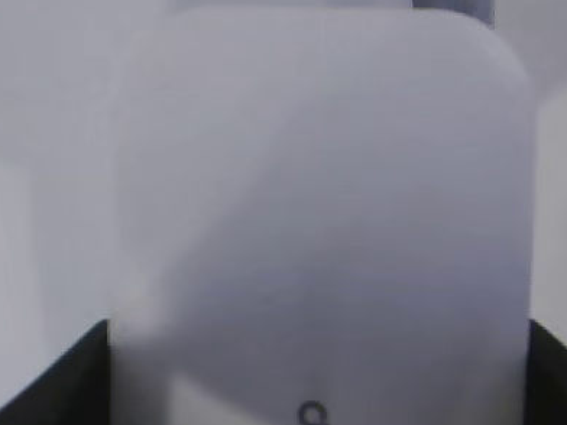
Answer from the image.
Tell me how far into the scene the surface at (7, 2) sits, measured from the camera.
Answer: The distance between the lens and the surface at (7, 2) is 7.0in.
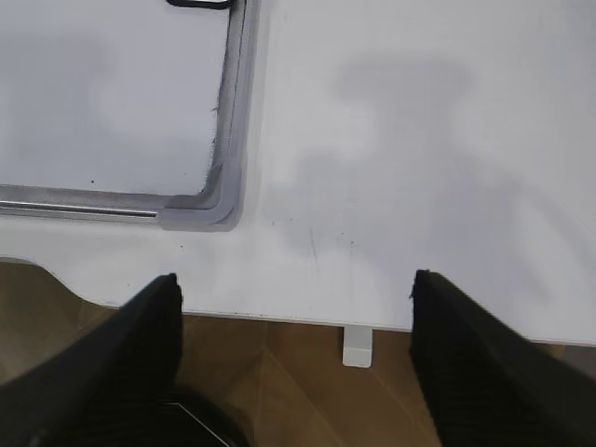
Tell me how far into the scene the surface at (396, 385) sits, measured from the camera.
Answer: The distance between the lens and the surface at (396, 385) is 39.4in.
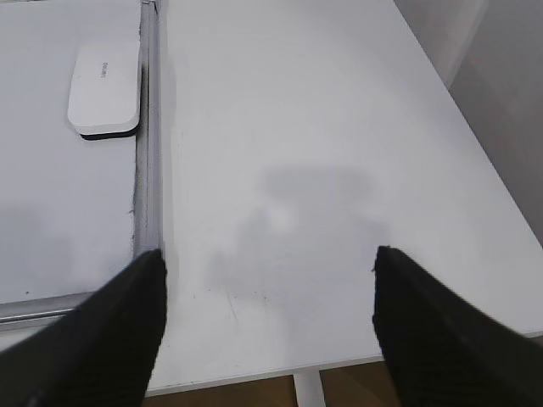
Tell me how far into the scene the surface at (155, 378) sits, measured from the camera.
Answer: The distance between the lens and the surface at (155, 378) is 11.1in.
